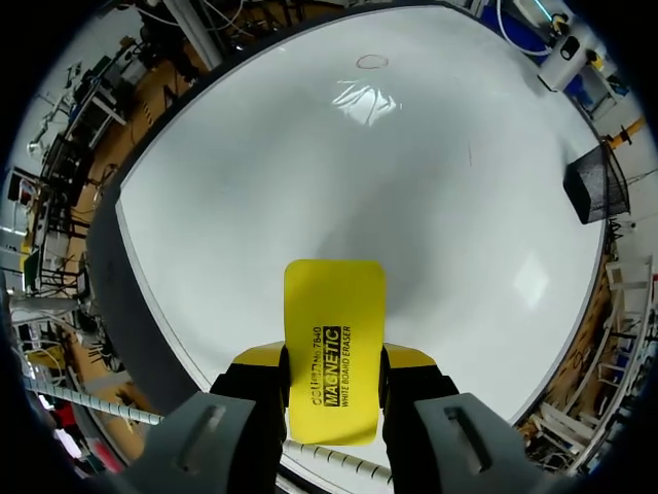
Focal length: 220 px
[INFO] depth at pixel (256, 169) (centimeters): 17.5
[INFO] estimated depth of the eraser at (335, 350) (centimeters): 8.6
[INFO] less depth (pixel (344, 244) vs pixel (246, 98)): pixel (344, 244)
